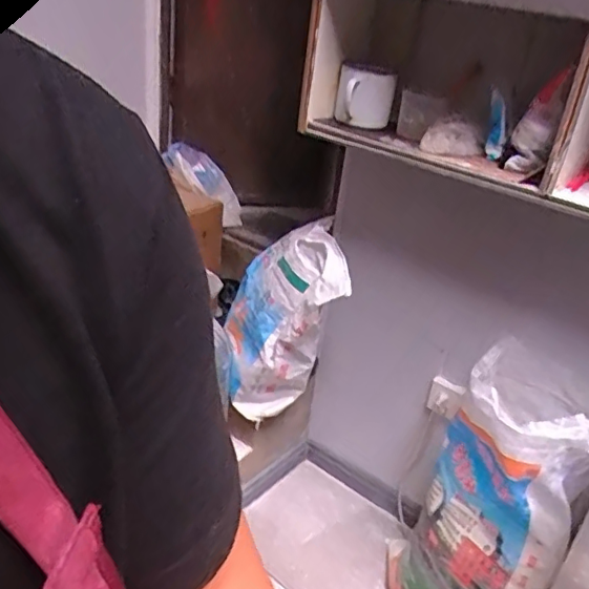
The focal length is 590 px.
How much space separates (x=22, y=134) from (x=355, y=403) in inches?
67.63

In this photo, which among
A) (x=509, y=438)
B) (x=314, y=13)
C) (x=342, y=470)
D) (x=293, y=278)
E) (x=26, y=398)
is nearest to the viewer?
(x=26, y=398)

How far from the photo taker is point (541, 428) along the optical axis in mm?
1104

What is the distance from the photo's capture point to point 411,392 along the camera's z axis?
1680 mm

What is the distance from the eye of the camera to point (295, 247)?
141.4 centimetres

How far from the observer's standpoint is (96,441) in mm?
188

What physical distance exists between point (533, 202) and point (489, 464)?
525 millimetres

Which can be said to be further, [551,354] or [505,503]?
[551,354]

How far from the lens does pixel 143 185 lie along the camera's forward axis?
209 millimetres

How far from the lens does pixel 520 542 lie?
1176 mm

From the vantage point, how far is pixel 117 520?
20.3 centimetres

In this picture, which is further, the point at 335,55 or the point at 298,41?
the point at 298,41

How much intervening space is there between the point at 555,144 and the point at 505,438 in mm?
544

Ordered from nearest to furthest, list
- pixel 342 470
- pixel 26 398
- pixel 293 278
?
pixel 26 398
pixel 293 278
pixel 342 470

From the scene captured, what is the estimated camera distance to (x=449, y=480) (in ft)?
4.45

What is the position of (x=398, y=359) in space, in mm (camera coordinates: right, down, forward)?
(298, 186, 1695)

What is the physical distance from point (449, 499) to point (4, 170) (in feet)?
4.42

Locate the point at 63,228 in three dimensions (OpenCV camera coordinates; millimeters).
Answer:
(-73, -21, 186)

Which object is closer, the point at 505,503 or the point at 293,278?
the point at 505,503

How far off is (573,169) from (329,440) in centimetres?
109.4

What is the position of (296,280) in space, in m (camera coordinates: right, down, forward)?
(0.005, -0.032, 1.391)

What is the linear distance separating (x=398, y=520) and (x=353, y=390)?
396mm

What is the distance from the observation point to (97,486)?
0.19 metres
